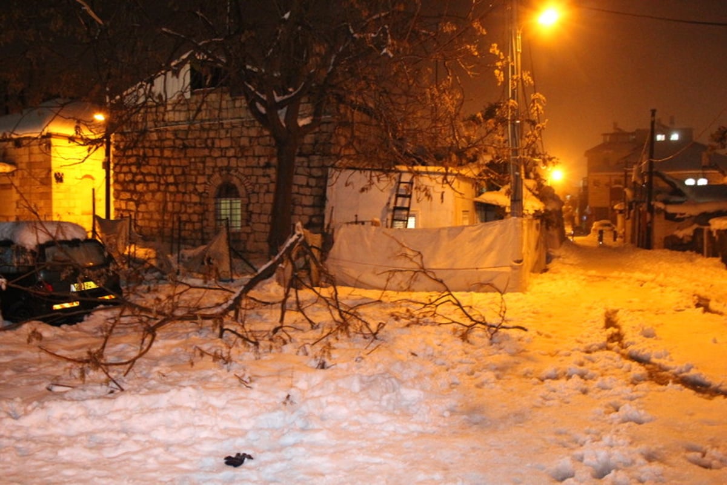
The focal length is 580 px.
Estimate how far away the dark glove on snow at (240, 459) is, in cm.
416.8
